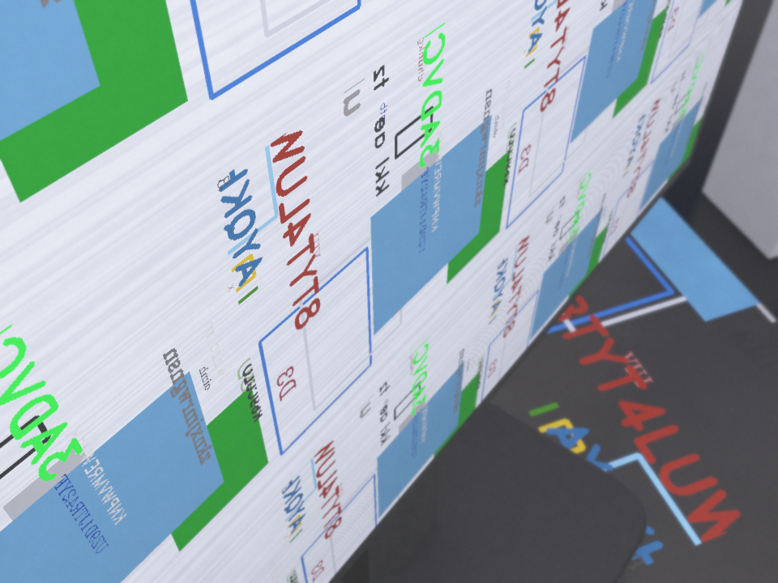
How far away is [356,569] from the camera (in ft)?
1.222

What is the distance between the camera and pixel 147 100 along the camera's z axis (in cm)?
11.8

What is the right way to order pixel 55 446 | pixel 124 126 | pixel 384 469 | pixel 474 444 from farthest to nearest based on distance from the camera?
pixel 474 444, pixel 384 469, pixel 55 446, pixel 124 126

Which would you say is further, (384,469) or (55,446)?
(384,469)

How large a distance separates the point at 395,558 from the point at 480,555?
0.047 metres

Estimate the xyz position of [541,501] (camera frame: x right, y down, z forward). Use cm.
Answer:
(8.2, 11.3, 42.6)

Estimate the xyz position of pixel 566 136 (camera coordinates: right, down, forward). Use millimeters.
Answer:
(61, -53, 274)

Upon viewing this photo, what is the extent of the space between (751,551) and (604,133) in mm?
250

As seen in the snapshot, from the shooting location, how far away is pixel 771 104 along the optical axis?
5.598 feet

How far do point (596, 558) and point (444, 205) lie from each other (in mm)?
260

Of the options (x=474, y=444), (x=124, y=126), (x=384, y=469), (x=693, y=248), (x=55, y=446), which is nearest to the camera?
(x=124, y=126)

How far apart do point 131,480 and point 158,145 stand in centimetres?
7.3

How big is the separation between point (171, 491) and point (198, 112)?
0.088 m

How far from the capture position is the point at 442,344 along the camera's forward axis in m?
0.271

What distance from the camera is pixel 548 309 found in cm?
36.3

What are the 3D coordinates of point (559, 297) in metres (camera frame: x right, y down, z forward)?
(0.079, 0.003, 0.370)

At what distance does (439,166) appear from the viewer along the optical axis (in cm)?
20.7

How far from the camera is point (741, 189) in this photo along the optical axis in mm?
1866

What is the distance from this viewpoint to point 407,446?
11.47 inches

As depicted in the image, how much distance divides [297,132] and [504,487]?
1.058 ft

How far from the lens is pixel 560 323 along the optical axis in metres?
0.523

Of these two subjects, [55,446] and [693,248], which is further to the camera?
[693,248]
